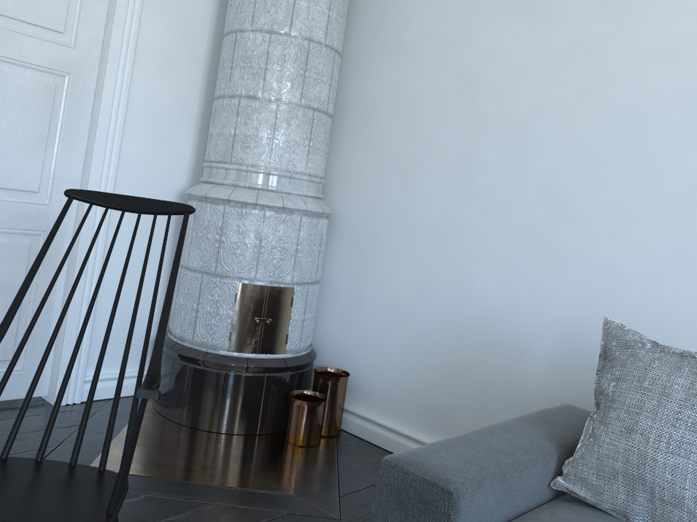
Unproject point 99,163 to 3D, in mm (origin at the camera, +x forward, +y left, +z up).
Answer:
(2913, 1141, 446)

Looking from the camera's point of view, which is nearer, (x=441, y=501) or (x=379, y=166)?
(x=441, y=501)

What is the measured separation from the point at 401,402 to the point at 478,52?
5.29 feet

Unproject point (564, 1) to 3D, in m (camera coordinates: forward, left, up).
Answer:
(2.51, -0.88, 1.05)

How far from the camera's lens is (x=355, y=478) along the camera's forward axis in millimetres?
2675

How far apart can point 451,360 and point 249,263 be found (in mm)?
978

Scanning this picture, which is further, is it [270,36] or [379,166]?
[379,166]

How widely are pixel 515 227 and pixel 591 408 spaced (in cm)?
73

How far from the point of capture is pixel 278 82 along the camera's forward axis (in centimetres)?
289

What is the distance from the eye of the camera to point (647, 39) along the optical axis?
2.29 metres

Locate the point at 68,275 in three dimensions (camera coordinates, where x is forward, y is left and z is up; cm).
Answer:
(297, 128, -6)

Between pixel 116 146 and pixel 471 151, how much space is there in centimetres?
163

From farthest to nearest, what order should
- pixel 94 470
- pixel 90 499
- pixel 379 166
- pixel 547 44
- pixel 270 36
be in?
1. pixel 379 166
2. pixel 270 36
3. pixel 547 44
4. pixel 94 470
5. pixel 90 499

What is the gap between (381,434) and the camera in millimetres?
3049

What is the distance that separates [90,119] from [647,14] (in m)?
2.41

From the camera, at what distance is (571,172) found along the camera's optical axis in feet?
8.13

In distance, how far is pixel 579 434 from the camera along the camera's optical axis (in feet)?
6.54

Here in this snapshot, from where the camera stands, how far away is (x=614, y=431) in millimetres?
1684

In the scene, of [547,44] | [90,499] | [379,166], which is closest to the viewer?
[90,499]

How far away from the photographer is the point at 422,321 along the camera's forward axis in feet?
9.65

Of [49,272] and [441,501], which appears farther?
[49,272]

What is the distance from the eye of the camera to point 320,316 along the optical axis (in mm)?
3372

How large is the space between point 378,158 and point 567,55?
1.03 m
